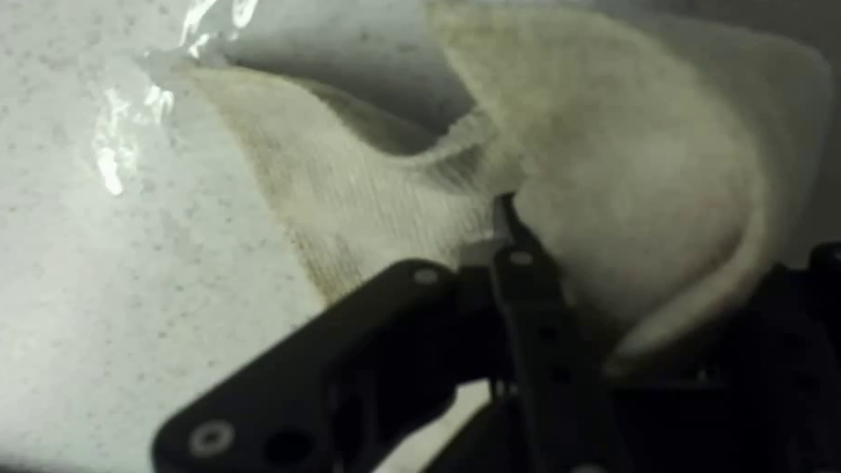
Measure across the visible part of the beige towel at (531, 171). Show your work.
True span: about 13.3 cm
Edge pixels: (217, 109), (794, 224)
Span in the image = sqrt((794 - 217)^2 + (224 - 109)^2) = 588 px
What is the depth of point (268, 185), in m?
0.18
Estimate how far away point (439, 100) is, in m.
0.17
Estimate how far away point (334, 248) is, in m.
0.19
